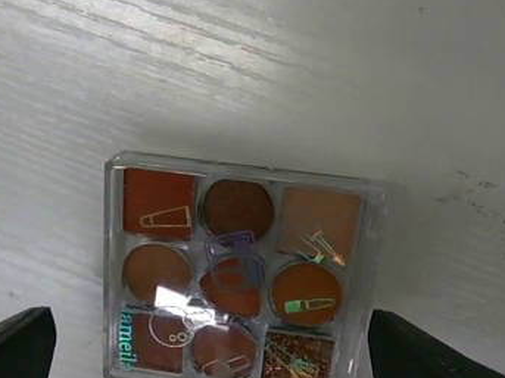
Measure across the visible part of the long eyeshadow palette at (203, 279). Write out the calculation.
True size ≈ 7.3 cm
Edges: (104, 267), (369, 299)
Size in pixels = √((369 - 104)² + (299 - 267)²) = 267 px
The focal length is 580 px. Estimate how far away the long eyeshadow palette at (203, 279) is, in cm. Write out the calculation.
Distance = focal length × true size / size in pixels = 580 × 7.3 / 267 = 15.9 cm
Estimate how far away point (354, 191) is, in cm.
14.4
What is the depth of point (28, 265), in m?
0.17
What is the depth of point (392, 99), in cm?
13.8
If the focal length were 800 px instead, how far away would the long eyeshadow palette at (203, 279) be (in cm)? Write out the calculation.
Distance = focal length × true size / size in pixels = 800 × 7.3 / 267 = 21.9 cm
